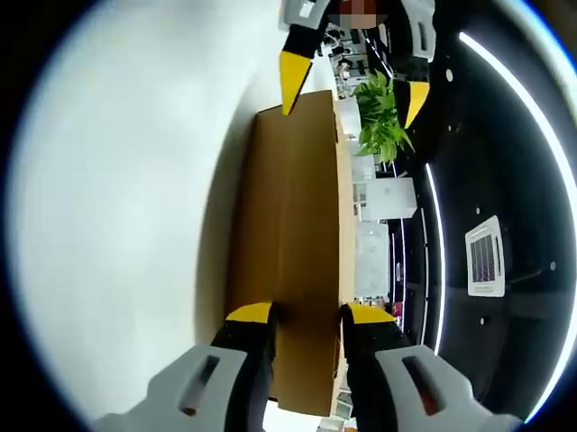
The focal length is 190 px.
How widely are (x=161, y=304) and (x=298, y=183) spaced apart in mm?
130

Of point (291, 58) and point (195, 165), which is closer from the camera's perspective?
point (291, 58)

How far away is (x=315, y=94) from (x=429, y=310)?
553.9 cm

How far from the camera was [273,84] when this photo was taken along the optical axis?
0.252m

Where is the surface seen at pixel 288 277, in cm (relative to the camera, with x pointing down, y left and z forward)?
(3.8, 0.9, 12.0)

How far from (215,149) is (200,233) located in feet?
0.240

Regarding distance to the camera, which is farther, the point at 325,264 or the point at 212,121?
the point at 212,121

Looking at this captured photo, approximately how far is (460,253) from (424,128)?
2989 millimetres

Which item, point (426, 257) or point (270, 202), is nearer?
point (270, 202)

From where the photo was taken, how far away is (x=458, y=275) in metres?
2.553

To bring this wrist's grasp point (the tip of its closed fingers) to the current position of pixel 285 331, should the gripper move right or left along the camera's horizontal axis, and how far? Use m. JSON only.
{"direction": "left", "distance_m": 0.022}

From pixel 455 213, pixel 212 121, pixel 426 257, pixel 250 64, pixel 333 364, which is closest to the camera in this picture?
pixel 333 364

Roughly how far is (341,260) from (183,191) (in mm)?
118

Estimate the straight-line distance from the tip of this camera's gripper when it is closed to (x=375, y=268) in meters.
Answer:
1.070

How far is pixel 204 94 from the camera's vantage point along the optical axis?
123 mm

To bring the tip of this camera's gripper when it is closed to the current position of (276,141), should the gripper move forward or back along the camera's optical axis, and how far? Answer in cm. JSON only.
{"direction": "forward", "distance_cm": 3.9}

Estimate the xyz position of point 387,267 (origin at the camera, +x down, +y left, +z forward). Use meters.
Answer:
(0.301, -0.531, 1.075)

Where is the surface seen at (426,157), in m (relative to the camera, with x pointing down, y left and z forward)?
(-1.498, -3.021, 3.695)

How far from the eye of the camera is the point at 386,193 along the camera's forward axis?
16.662ft

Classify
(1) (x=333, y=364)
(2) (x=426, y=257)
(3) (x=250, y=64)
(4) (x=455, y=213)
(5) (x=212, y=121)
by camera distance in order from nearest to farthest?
1. (1) (x=333, y=364)
2. (5) (x=212, y=121)
3. (3) (x=250, y=64)
4. (4) (x=455, y=213)
5. (2) (x=426, y=257)

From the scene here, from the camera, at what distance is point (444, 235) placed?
3.171m

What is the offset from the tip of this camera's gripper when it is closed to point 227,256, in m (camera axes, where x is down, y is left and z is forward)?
(-0.023, 0.077, 0.029)

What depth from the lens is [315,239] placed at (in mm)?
121

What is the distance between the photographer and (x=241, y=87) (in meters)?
0.173

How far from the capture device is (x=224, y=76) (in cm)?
14.4

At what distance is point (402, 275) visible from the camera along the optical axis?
5.145 meters

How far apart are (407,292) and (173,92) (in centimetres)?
630.3
